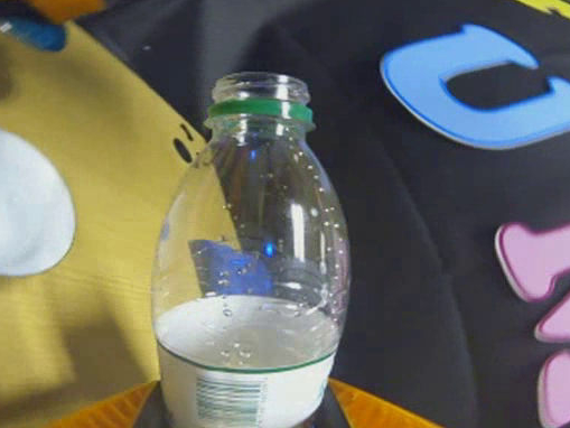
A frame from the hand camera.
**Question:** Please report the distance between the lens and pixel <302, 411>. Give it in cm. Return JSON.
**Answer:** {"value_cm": 10.7}

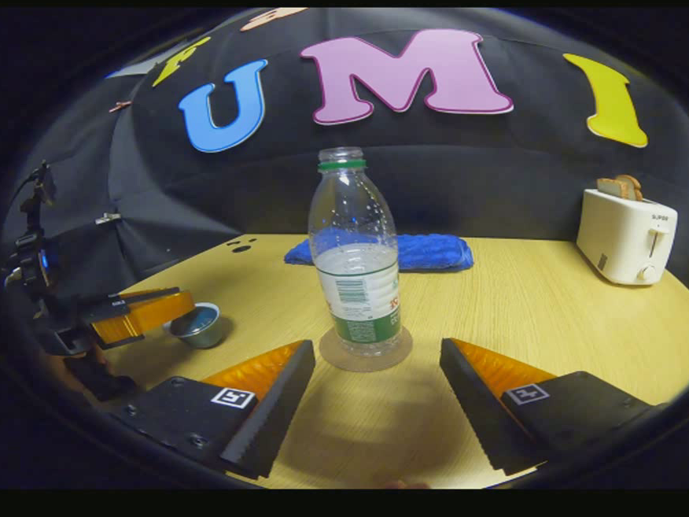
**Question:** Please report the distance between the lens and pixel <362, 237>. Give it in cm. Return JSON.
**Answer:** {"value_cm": 16.8}

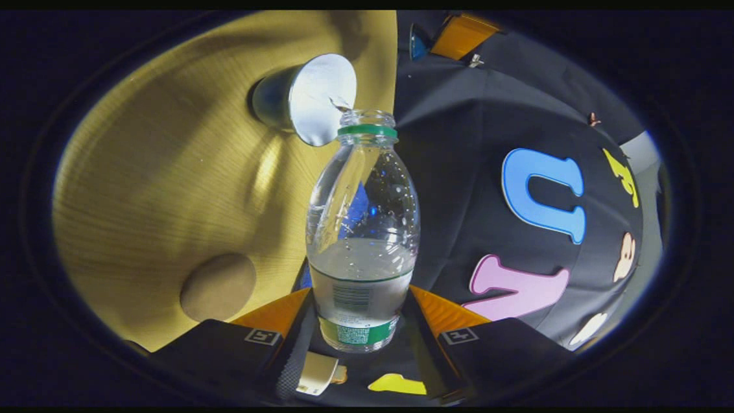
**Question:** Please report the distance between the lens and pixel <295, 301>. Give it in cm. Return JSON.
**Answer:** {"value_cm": 11.6}

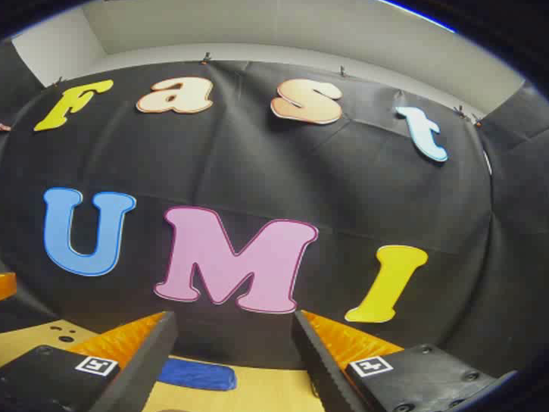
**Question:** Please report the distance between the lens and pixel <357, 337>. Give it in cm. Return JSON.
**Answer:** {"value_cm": 10.4}

